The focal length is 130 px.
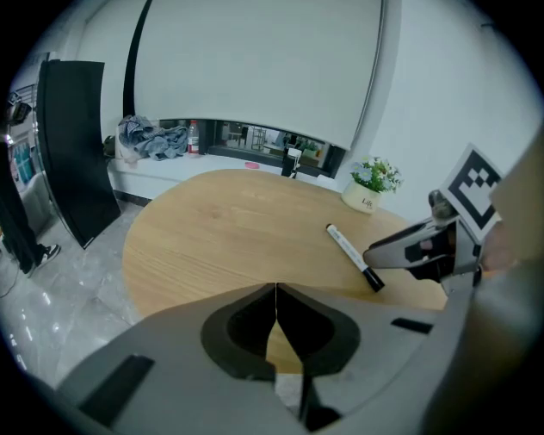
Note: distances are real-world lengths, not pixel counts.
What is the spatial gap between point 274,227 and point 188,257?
0.452 feet

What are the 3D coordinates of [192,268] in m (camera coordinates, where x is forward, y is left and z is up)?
(0.131, 0.092, -0.059)

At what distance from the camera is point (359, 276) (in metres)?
0.17

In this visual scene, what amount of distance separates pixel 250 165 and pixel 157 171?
56.6cm

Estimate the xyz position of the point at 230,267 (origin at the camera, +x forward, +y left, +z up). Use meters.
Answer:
(0.145, 0.050, -0.060)

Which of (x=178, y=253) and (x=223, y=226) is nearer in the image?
(x=178, y=253)

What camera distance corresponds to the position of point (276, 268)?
157 mm

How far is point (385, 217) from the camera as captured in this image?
1.312 ft

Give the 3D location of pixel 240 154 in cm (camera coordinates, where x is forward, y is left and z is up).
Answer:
(83.2, 21.7, 43.5)

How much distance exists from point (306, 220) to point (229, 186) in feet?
0.67

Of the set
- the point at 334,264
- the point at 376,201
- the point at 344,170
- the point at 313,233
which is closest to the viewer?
the point at 334,264

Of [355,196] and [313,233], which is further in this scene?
[355,196]

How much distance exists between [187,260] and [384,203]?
86.0 cm

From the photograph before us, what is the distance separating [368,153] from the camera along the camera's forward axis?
478mm

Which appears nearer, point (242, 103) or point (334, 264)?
point (334, 264)

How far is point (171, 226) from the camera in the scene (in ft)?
0.56

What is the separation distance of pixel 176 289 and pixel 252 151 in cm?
95.6

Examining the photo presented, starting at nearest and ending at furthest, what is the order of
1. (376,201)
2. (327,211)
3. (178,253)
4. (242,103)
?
(178,253) < (327,211) < (376,201) < (242,103)

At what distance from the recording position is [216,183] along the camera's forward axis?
12.39 inches

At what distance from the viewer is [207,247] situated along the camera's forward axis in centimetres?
15.9

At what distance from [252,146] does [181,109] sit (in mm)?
590

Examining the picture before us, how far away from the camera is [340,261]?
18.6 centimetres

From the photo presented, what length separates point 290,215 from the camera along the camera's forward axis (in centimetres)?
26.3
